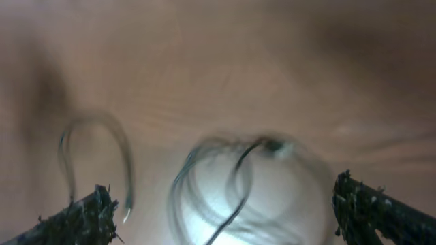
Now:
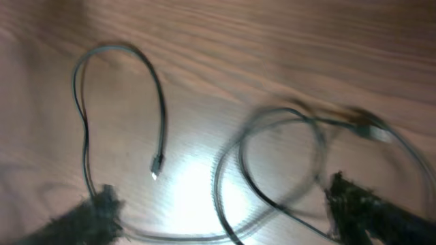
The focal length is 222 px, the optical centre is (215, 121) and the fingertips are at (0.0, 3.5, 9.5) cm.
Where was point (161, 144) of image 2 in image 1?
[130, 189]
